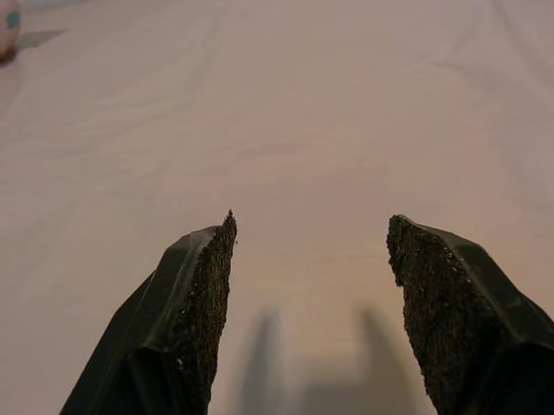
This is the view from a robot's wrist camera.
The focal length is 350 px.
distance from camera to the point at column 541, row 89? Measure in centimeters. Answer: 26 centimeters
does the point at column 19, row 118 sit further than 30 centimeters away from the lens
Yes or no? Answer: yes
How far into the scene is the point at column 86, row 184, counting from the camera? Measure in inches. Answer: 12 inches
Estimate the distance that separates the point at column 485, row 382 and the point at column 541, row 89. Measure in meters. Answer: 0.28 meters
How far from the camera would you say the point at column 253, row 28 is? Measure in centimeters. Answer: 47 centimeters
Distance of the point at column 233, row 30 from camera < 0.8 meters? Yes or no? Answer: yes
